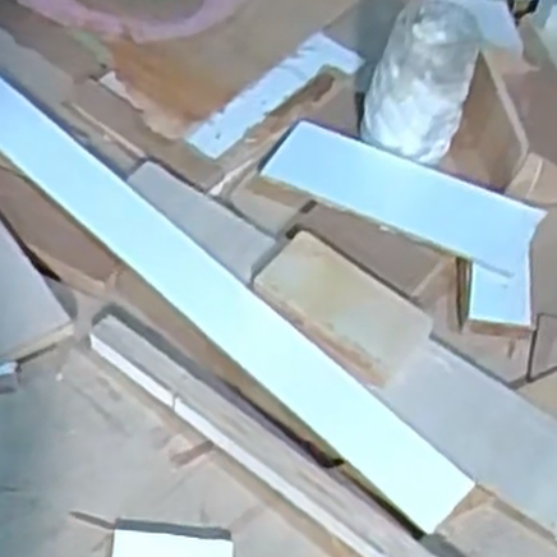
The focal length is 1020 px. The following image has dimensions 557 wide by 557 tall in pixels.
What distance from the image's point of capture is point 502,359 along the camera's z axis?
63.6 centimetres

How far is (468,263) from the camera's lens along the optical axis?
2.180ft

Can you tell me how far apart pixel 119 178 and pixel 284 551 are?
0.881 ft

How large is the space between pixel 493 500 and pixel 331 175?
24.2 centimetres

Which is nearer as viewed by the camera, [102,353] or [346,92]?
[102,353]

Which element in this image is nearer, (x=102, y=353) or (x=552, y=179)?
(x=102, y=353)

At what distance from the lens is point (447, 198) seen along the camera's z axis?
693mm

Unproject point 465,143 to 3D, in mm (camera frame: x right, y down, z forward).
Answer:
(133, -96, 763)

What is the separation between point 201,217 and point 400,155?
0.487ft

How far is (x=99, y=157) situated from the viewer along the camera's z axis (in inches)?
27.03

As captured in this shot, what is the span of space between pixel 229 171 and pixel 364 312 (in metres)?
0.15

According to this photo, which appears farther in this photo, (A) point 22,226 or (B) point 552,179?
(B) point 552,179

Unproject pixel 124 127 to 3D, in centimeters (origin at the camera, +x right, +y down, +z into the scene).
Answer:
(-11.0, -10.7, 72.7)

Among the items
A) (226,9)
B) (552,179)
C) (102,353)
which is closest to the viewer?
(102,353)

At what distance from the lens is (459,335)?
0.64m

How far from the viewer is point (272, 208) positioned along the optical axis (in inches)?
26.83

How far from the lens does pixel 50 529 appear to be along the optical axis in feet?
1.77

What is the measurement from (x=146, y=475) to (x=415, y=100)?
0.985 ft

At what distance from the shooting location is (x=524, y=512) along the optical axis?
578 mm

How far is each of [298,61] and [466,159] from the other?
14.2 centimetres

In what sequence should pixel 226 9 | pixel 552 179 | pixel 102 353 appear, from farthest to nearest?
pixel 226 9, pixel 552 179, pixel 102 353

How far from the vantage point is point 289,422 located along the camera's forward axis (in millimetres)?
591

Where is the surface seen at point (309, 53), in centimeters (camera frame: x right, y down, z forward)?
(2.2, -16.5, 77.6)
